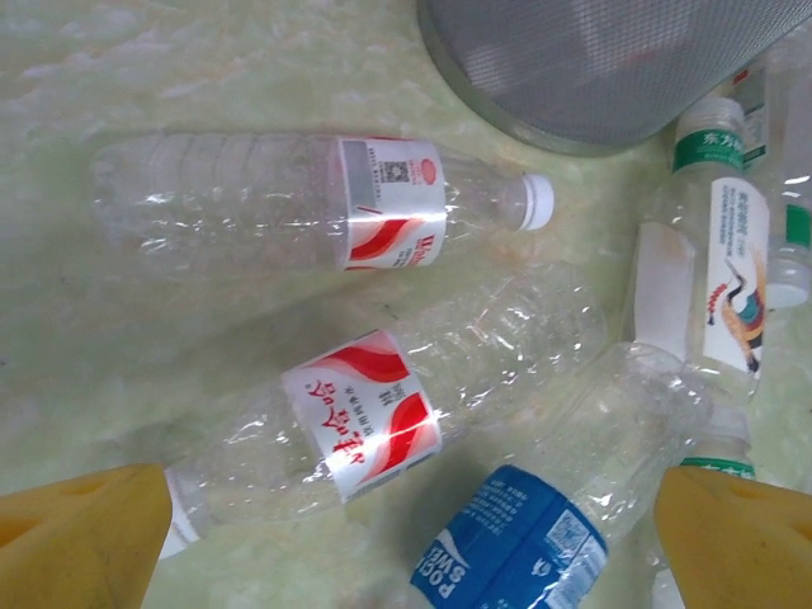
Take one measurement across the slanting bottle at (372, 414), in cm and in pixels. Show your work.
Real size ≈ 5.8 cm
Endpoints: (340, 348), (401, 471)
Size in the image = √((401 - 340)² + (471 - 348)²) = 137 px
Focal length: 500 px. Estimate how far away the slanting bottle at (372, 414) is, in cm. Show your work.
Distance from the camera = focal length · real size / size in the image = 500 · 5.8 / 137 = 21.2 cm
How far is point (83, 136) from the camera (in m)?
0.27
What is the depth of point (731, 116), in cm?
32.7
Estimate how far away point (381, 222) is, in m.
0.23
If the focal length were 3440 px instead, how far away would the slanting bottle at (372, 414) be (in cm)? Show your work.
Distance from the camera = focal length · real size / size in the image = 3440 · 5.8 / 137 = 145.6 cm
